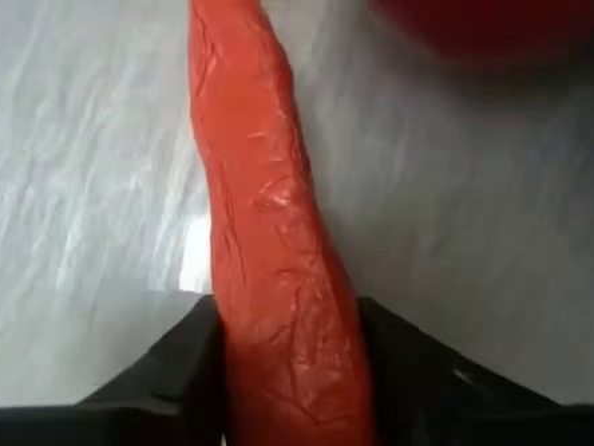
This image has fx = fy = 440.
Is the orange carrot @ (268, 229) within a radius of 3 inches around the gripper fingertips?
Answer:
Yes
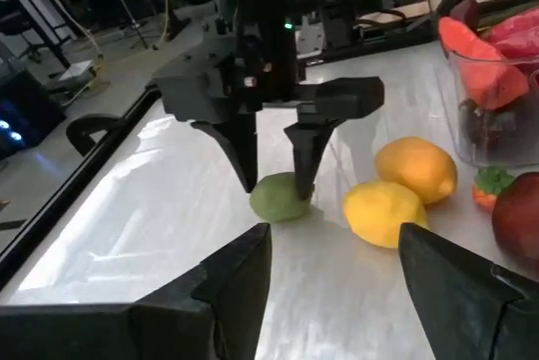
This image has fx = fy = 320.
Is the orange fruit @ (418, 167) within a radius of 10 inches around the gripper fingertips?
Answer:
Yes
